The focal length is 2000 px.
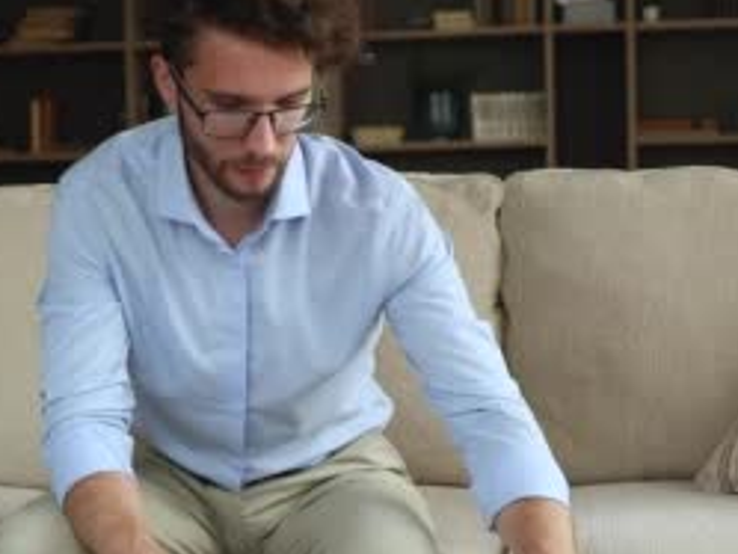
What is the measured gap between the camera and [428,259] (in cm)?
211

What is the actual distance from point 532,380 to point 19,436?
71 cm

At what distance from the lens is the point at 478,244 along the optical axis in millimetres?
2850

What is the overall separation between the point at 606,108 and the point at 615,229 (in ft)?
13.7

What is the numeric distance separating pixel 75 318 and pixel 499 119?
16.1ft

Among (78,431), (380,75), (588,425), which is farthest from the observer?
(380,75)

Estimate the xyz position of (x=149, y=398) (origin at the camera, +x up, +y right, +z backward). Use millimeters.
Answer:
(-135, -244, -2214)

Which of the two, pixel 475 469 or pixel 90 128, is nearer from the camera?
pixel 475 469

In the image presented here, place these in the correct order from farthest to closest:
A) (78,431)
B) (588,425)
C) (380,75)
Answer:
(380,75)
(588,425)
(78,431)

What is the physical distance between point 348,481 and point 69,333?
0.38 m

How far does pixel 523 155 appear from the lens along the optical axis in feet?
22.7

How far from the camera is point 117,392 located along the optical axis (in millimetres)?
1944

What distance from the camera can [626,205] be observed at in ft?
9.36

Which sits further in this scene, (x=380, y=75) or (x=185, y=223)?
(x=380, y=75)

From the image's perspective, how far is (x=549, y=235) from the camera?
112 inches

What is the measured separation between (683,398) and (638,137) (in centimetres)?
400

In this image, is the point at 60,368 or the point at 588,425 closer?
the point at 60,368

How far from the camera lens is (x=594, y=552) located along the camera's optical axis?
2.29 meters

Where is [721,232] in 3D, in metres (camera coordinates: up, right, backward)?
(0.06, 0.49, -2.82)

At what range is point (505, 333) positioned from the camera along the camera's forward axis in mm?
2849

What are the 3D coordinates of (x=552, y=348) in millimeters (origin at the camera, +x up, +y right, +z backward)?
(-98, 252, -2783)

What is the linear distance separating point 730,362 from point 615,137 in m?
4.20

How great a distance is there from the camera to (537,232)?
2.84 meters
